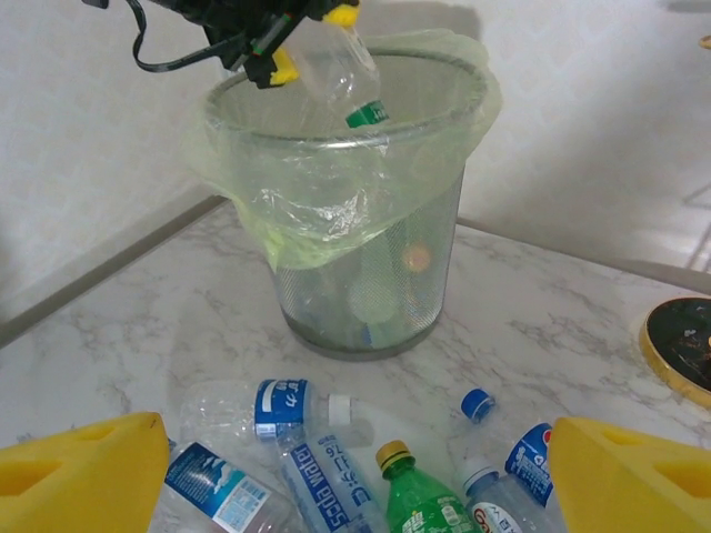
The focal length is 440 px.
Q: From the gripper's perspective, how far above or below its aim is the green bottle? A rough figure will do.
A: To line the gripper up with the green bottle in its own frame, it must move 227 millimetres down.
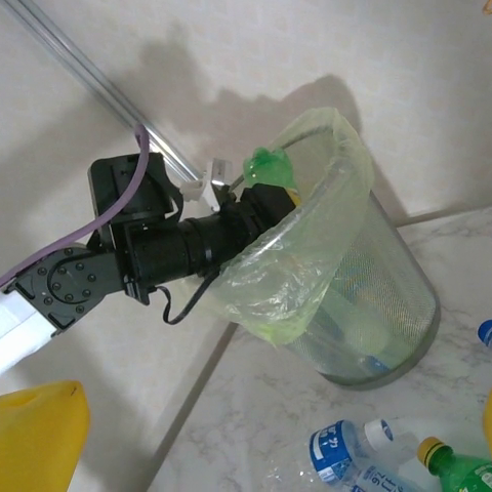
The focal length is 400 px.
Q: From the gripper's perspective, how far above or below its aim is the green bottle at (462, 474)? A rough figure will do.
A: To line the gripper up with the green bottle at (462, 474) in its own frame, it must move 253 millimetres down.
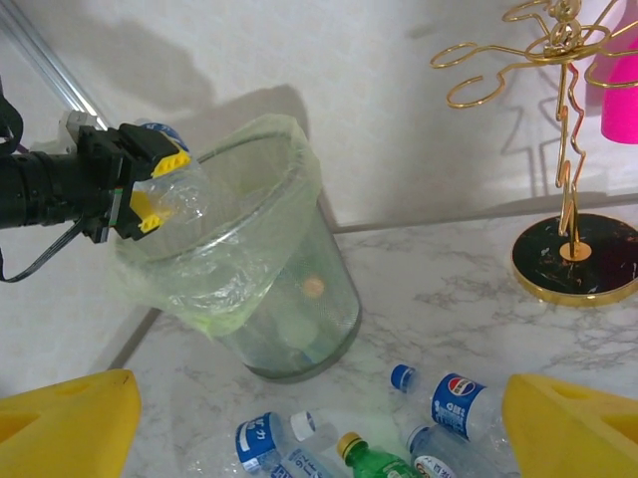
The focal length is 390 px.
Q: From the gripper's perspective, how far above or below its aim is the green bottle? A rough figure will do.
A: To line the gripper up with the green bottle in its own frame, it must move 293 millimetres down.
